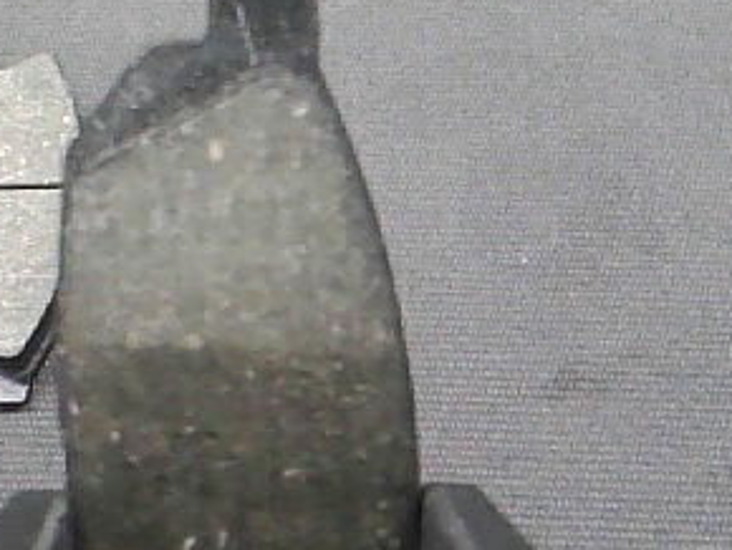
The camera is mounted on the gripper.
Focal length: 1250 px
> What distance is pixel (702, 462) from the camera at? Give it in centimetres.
Close to 32.3 cm.
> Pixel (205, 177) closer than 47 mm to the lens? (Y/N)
N.
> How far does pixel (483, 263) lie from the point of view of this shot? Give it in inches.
Its depth is about 13.7 in.
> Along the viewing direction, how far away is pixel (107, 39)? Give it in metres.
Estimated at 0.383 m.
